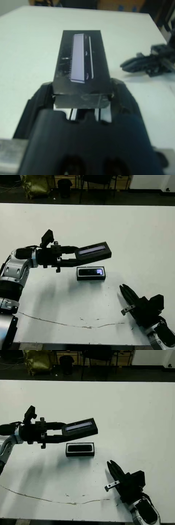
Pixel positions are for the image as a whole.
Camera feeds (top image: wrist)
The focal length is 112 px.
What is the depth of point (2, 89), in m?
0.249
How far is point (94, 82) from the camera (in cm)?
10.1
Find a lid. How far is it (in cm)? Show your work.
Position in the image: (81, 62)
Endpoints: (57, 62), (106, 62)
Size in the image = 106 - 57 = 49 px
Physical size ~ 5.1 cm
Depth = focal length * physical size / size in the image = 112 * 5.1 / 49 = 11.7 cm
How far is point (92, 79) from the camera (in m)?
0.103
